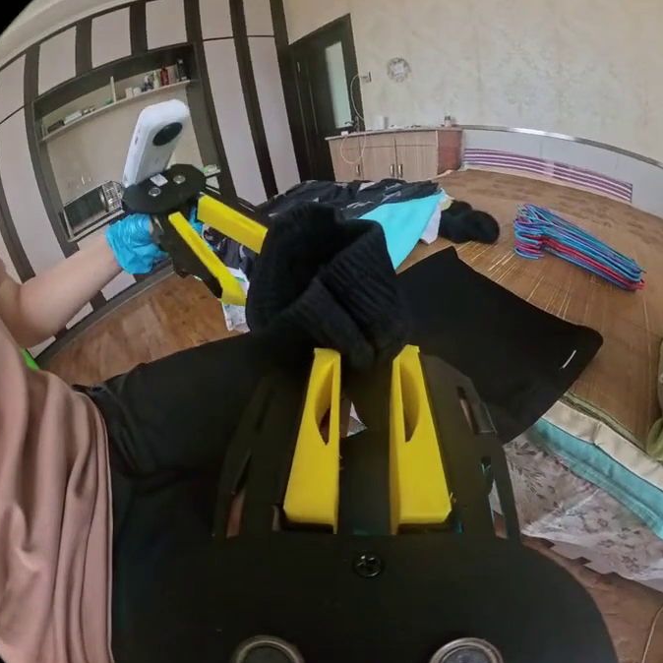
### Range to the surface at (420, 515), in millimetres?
The surface at (420, 515) lies at roughly 54 millimetres from the camera.

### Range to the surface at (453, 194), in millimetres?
The surface at (453, 194) lies at roughly 1244 millimetres from the camera.

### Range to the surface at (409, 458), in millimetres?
The surface at (409, 458) lies at roughly 67 millimetres from the camera.

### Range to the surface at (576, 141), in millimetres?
The surface at (576, 141) lies at roughly 1180 millimetres from the camera.

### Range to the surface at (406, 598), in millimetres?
The surface at (406, 598) lies at roughly 34 millimetres from the camera.

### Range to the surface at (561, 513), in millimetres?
The surface at (561, 513) lies at roughly 290 millimetres from the camera.

